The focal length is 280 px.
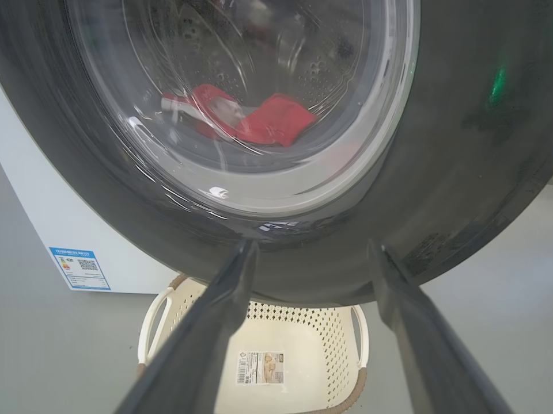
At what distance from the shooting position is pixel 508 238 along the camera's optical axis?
81.3 cm

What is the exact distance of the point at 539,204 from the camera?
99.2 centimetres

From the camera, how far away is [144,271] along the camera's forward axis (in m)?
0.518

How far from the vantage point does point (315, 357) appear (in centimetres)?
50.1

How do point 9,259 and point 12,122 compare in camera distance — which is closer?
point 12,122

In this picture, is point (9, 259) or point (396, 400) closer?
point (396, 400)

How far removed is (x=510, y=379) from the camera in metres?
0.487

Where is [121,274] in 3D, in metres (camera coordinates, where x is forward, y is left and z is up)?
(0.522, 0.268, -0.118)

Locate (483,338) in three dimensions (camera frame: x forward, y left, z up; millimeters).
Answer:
(551, -442, -285)

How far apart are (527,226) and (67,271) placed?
4.233 ft

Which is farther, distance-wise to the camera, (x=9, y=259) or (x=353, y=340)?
(x=9, y=259)

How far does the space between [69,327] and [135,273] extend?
148 millimetres

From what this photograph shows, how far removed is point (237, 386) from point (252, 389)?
2.5 cm

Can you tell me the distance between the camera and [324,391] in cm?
45.1

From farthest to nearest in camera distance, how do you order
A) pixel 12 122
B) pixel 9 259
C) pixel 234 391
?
pixel 9 259
pixel 234 391
pixel 12 122

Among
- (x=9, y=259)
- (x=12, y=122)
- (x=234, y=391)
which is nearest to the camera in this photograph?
(x=12, y=122)

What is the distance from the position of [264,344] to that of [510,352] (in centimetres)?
51.6

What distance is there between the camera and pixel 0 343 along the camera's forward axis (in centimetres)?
49.1

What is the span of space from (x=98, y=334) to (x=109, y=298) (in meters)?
0.072

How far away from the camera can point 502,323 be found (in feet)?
1.911

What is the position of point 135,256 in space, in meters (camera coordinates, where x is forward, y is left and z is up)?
(0.490, 0.230, -0.082)

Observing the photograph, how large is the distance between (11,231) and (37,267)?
5.65 inches

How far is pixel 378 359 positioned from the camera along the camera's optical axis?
511 mm
